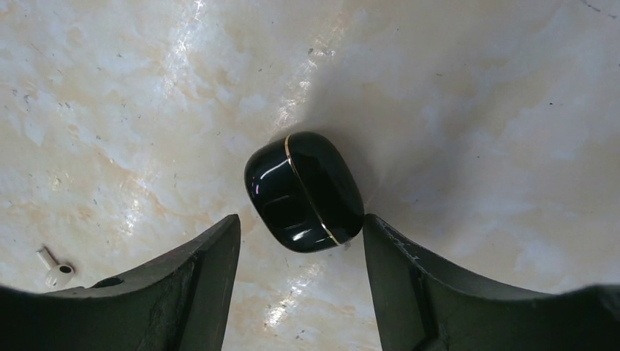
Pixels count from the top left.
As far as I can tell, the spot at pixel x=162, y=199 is 18.0 cm from the camera.
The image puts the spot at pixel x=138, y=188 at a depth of 18.1 cm.
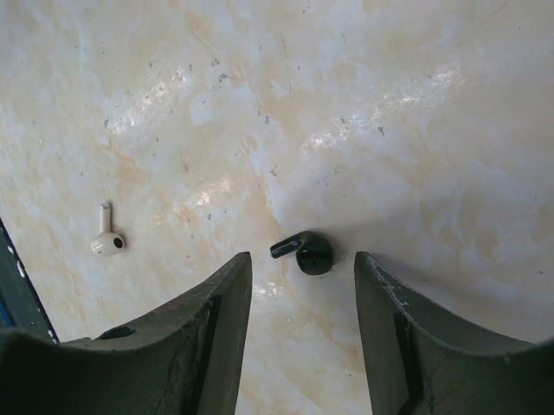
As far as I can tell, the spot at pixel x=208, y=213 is 19.1 cm from the camera.
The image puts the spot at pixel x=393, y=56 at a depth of 12.3 cm.
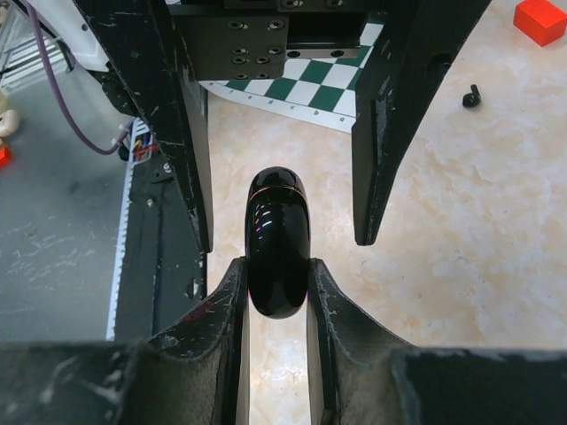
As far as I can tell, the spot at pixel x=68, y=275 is 51.4 cm from the camera.
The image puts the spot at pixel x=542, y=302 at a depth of 30.6 cm.
